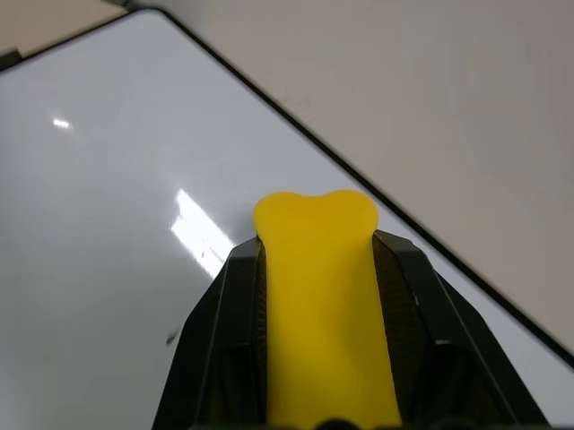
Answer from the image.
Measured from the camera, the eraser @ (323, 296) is 8.8 centimeters away.
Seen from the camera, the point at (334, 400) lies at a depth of 7.6 centimeters.
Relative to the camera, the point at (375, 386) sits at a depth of 7.8 centimeters.
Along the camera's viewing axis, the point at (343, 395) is 7.6 centimeters out.
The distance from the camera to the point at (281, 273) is 9.1 centimeters.
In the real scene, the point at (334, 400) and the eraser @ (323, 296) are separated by 2.3 centimeters, point to point.
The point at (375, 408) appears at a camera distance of 7.6 centimeters.
